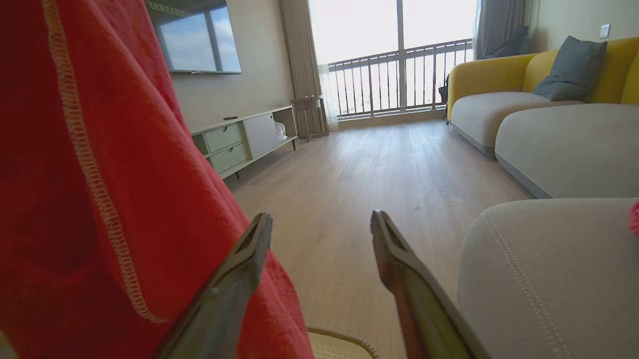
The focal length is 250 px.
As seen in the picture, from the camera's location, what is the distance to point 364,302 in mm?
719

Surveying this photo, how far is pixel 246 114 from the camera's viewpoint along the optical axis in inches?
95.71

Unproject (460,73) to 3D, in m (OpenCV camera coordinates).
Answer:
(1.341, -0.992, 2.293)

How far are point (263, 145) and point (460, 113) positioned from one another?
1.684 meters

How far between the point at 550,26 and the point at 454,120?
1.124m

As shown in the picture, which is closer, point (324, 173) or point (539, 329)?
point (539, 329)

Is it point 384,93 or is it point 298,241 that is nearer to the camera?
point 298,241

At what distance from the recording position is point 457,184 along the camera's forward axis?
1.335m

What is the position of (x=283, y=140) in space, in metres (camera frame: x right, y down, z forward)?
(-0.346, -0.366, 2.422)

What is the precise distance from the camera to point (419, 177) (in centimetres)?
151.0

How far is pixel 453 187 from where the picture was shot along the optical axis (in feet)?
4.297

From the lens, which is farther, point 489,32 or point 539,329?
point 489,32

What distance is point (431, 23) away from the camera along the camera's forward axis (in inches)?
116.38

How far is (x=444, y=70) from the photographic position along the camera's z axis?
3084 mm

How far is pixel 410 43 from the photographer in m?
3.107

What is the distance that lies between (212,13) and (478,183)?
7.551 feet

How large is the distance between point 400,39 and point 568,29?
1.696 metres

